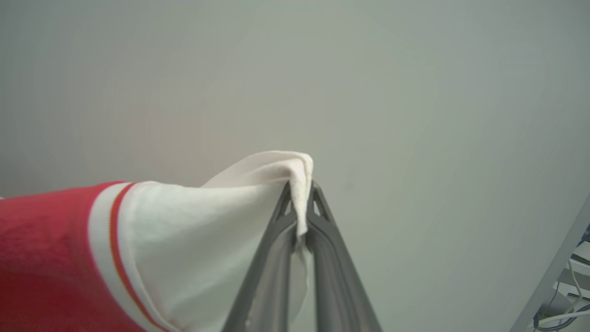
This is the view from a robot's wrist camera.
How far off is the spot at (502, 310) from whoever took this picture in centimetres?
About 32.8 cm.
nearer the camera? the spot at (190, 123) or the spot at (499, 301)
The spot at (190, 123).
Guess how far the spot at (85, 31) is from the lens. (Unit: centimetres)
About 24.1 cm.
